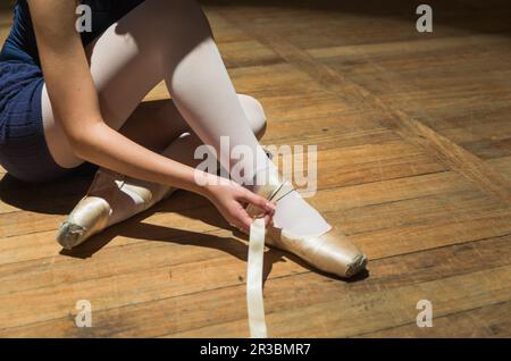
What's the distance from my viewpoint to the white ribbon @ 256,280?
The estimated depth of the white ribbon @ 256,280 from the camera is 233cm.

